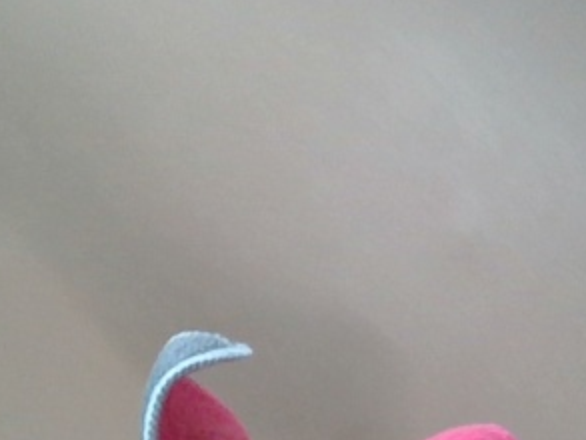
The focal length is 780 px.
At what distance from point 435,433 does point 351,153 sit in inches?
7.39

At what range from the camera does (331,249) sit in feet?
1.662

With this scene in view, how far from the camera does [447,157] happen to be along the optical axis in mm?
490

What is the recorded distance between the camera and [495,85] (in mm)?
487

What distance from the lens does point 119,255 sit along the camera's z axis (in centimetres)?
56.0

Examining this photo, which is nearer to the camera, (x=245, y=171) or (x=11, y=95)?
(x=245, y=171)

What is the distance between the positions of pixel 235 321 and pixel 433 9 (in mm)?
240

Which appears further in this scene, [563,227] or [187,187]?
[187,187]

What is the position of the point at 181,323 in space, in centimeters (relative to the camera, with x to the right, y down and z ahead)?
(-7.7, 7.1, 53.3)

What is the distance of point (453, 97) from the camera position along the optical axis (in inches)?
19.51

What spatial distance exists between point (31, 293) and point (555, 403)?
0.379m

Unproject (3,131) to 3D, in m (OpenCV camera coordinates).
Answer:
(-0.221, -0.066, 0.614)

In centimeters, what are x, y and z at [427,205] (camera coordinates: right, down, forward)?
(8.5, -0.9, 49.0)

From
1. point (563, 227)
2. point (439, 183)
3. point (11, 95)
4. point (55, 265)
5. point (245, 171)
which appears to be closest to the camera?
point (563, 227)

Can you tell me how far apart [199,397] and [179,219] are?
30.8 centimetres

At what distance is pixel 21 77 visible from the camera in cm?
61.6

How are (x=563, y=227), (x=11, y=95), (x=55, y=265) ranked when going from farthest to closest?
(x=11, y=95) → (x=55, y=265) → (x=563, y=227)

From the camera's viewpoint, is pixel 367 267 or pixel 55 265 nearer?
pixel 367 267

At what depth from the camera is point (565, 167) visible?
0.464 m

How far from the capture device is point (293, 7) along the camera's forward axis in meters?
0.545

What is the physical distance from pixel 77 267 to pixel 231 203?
128 millimetres

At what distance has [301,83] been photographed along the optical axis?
21.00 inches

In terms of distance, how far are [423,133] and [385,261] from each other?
8.5 cm
